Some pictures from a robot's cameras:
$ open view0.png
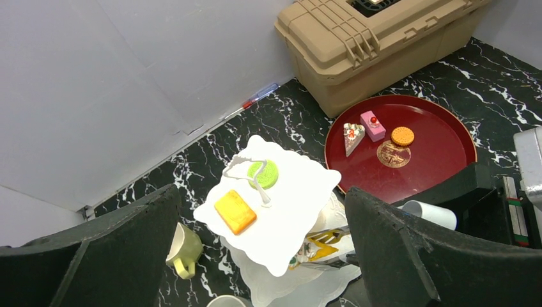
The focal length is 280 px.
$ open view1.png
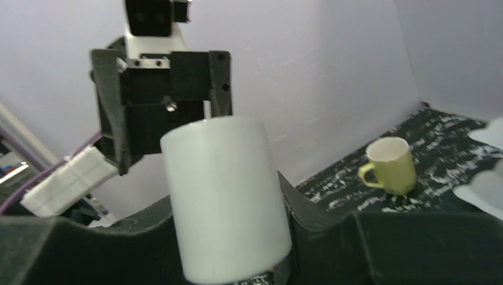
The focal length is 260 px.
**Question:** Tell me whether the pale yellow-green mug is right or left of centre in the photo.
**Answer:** right

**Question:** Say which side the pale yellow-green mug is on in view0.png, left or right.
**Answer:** left

